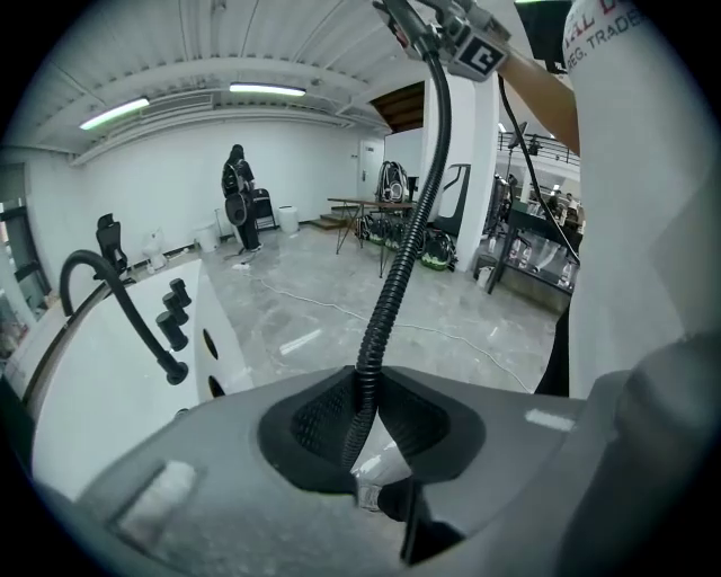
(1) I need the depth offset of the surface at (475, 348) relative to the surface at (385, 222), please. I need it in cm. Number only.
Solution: -167
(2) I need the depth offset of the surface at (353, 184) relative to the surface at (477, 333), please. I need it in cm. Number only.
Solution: 339
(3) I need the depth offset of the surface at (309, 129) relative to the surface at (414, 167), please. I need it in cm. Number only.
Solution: 41
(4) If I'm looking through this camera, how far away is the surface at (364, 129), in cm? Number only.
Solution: 381
